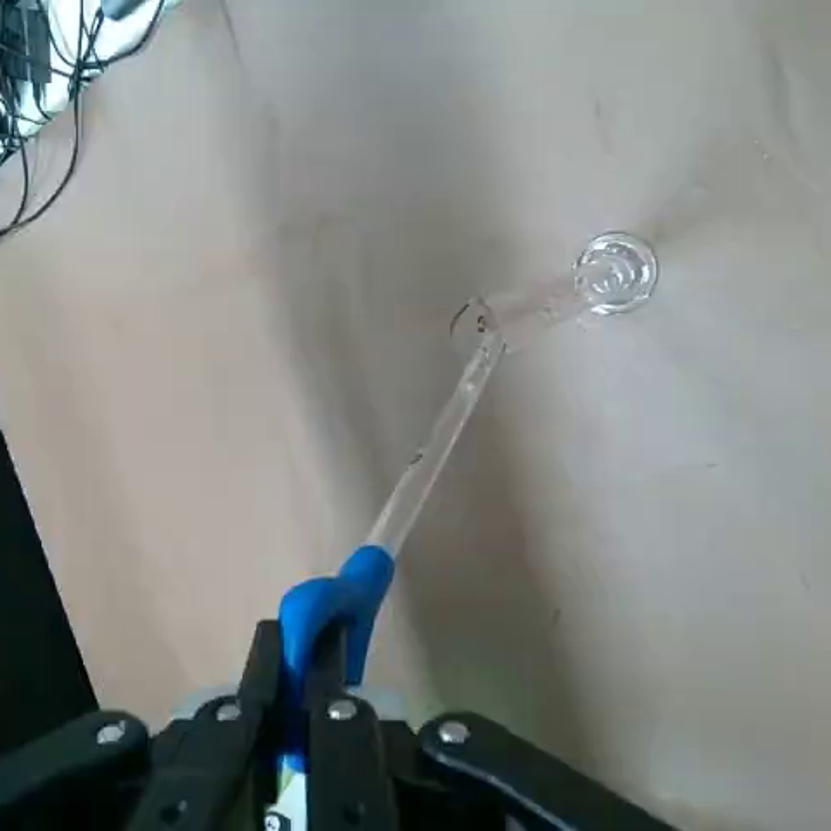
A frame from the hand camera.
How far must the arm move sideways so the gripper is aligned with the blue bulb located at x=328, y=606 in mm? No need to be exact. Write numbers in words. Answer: right by six millimetres
